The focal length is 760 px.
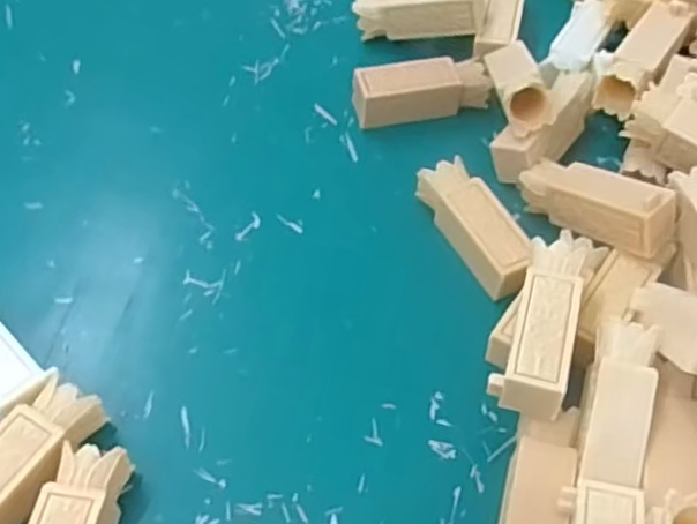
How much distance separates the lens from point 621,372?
0.25 meters

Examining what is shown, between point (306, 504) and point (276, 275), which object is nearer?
point (306, 504)

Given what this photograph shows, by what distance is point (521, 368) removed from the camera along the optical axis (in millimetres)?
240

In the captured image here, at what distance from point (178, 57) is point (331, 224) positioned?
0.425ft

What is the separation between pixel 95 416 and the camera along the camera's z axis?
0.26 meters

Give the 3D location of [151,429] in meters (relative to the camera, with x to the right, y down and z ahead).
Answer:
(-0.068, 0.058, 0.266)

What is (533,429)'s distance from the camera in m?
0.25

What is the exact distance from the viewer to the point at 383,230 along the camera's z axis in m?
0.32

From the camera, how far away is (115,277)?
0.30 meters

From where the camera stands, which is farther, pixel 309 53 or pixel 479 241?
pixel 309 53

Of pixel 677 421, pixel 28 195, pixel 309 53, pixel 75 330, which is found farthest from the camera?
pixel 309 53

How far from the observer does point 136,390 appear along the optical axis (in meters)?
0.28

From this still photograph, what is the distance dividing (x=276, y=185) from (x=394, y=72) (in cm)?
7.6

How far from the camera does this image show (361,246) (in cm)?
31.6

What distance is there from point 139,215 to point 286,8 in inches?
5.93

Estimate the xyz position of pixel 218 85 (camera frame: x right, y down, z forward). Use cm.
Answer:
(-6.2, -8.3, 37.2)

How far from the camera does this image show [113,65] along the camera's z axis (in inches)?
14.93

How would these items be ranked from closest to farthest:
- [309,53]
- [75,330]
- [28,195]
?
1. [75,330]
2. [28,195]
3. [309,53]

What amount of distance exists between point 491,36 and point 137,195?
0.18 m

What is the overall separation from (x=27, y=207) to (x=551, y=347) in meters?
0.22

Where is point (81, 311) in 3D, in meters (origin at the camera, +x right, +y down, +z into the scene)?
(-0.102, 0.019, 0.295)

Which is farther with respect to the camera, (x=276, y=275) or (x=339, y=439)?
(x=276, y=275)

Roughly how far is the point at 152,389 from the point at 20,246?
0.291 feet
